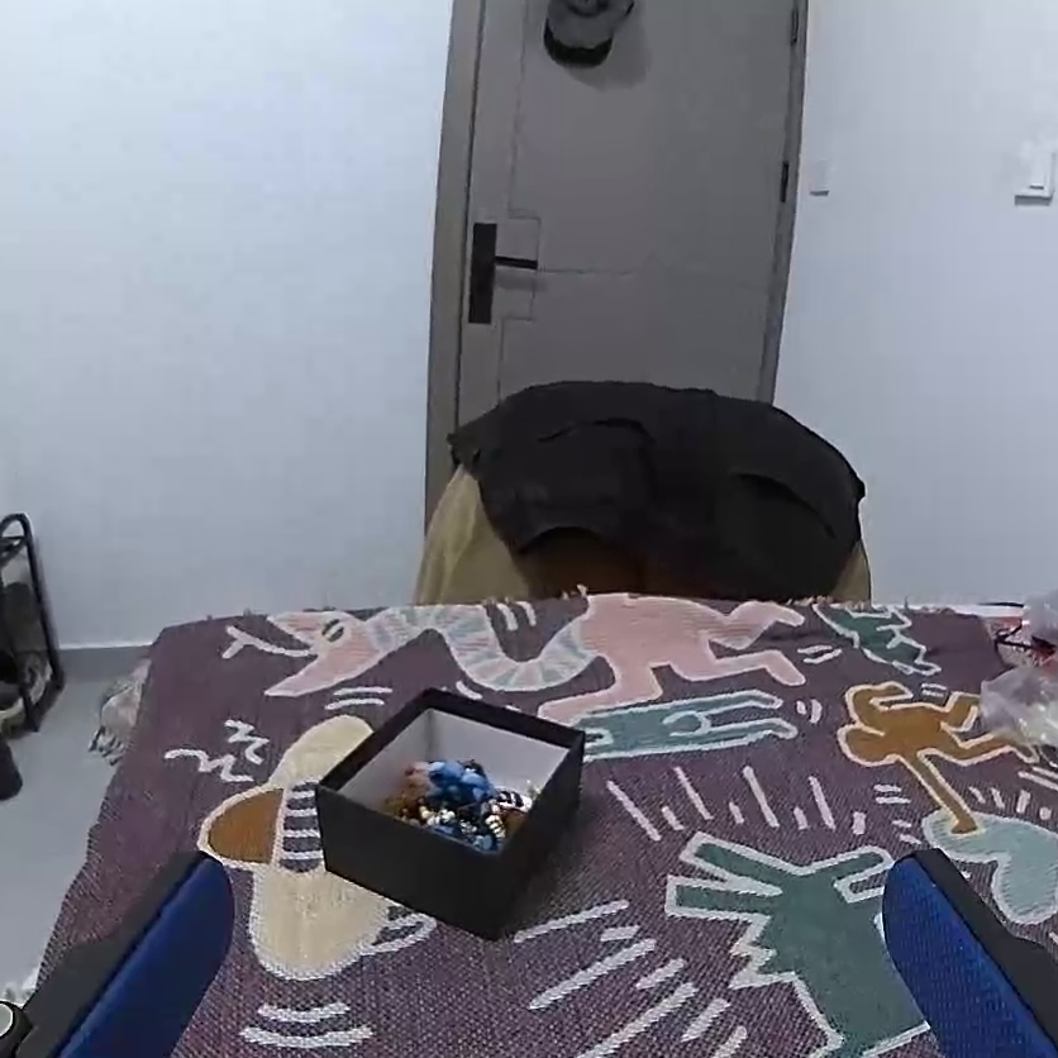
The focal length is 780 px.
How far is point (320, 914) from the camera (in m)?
0.370
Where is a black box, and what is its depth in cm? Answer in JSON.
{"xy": [381, 852], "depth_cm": 37.2}
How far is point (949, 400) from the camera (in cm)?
129.3
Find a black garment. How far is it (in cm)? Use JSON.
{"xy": [719, 492], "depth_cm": 87.1}
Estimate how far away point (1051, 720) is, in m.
0.526
